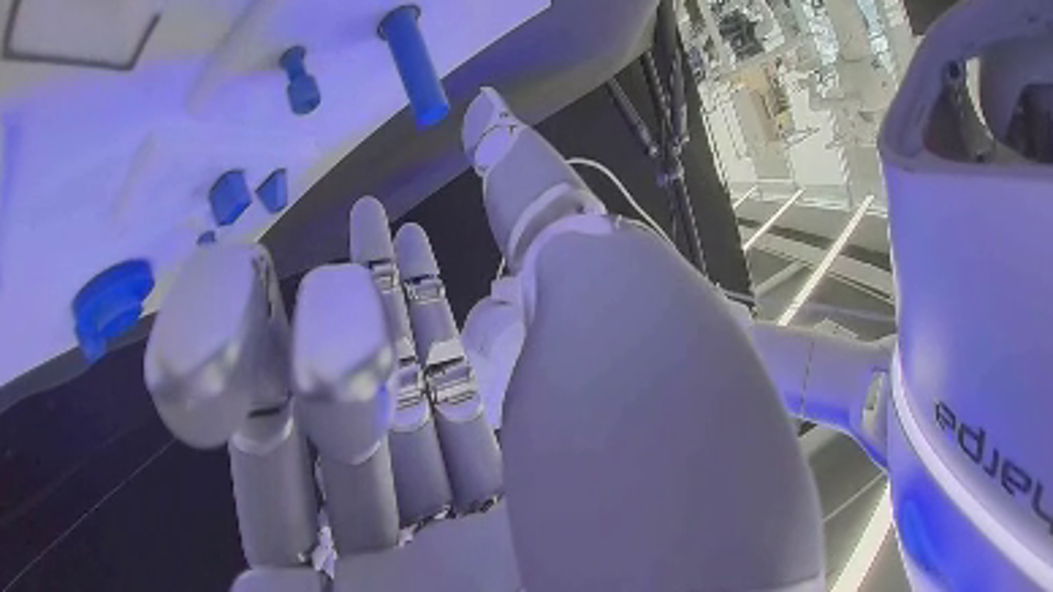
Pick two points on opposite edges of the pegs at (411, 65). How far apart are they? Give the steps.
True size ≈ 4.8 cm
Edges: (394, 8), (430, 125)
Size in the image = sqrt((430 - 394)^2 + (125 - 8)^2) = 122 px
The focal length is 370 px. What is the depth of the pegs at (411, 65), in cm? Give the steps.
Depth = focal length * true size / size in the image = 370 * 4.8 / 122 = 14.6 cm
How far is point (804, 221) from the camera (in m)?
3.424
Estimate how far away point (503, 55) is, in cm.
27.7
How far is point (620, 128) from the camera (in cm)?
65.9
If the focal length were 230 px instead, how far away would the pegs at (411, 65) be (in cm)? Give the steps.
Depth = focal length * true size / size in the image = 230 * 4.8 / 122 = 9.0 cm
